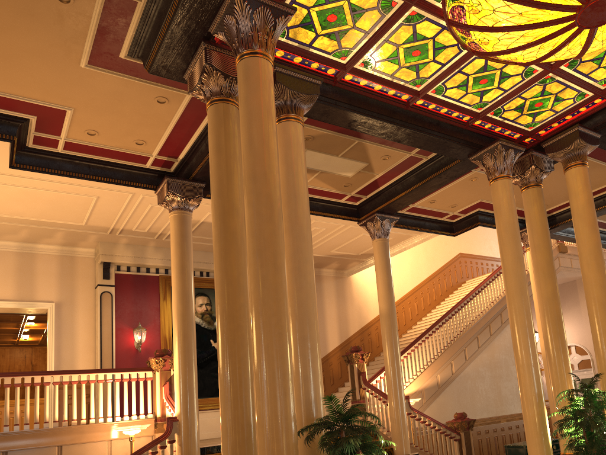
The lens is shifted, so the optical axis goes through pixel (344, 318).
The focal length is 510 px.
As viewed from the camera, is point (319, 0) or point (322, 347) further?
point (322, 347)

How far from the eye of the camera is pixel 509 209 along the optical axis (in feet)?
26.9

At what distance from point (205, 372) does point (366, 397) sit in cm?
451

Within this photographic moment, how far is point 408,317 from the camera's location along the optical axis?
17.9 m

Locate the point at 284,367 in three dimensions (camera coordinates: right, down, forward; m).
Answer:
(-0.50, 0.41, 4.45)

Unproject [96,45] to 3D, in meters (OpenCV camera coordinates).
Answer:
(-2.81, -3.06, 5.75)

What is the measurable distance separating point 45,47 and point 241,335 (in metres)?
3.97

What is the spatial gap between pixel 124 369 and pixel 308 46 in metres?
5.88

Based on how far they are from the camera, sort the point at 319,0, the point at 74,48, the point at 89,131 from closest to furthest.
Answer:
the point at 319,0
the point at 74,48
the point at 89,131

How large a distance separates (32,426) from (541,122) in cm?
1587

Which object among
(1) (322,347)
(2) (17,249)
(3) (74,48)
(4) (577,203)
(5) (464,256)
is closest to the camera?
(3) (74,48)

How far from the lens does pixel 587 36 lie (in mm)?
5565

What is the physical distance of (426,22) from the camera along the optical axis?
588 cm

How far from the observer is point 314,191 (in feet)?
33.2

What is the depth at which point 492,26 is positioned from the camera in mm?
5517

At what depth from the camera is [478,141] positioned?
843 cm

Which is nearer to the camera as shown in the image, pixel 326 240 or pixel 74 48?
pixel 74 48

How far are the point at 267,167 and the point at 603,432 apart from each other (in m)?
5.49

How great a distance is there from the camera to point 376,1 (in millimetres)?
5500

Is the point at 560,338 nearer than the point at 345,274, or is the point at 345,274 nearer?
the point at 560,338

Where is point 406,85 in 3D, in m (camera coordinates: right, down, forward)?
(0.81, -3.18, 7.01)

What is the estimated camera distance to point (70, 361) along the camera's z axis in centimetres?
1174

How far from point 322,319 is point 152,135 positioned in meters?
8.93
